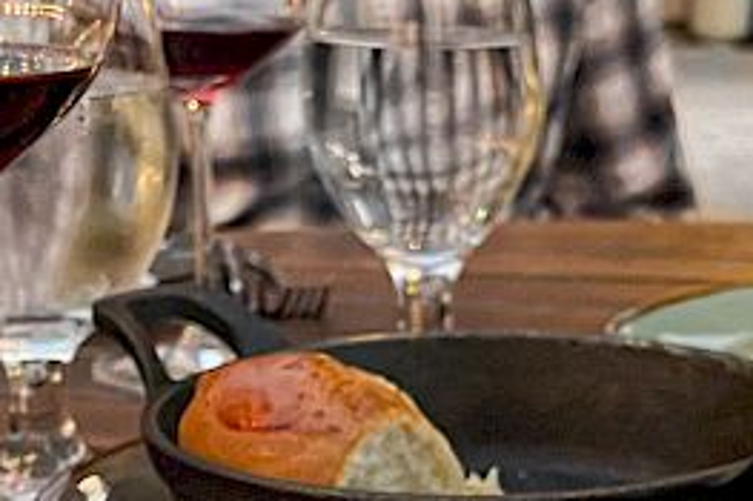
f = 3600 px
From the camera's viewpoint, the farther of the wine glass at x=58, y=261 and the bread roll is the wine glass.
